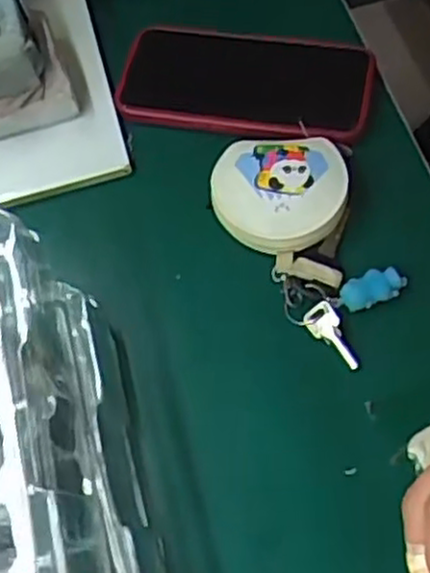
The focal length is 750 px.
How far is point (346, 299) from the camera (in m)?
0.428
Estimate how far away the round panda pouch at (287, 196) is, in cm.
46.4
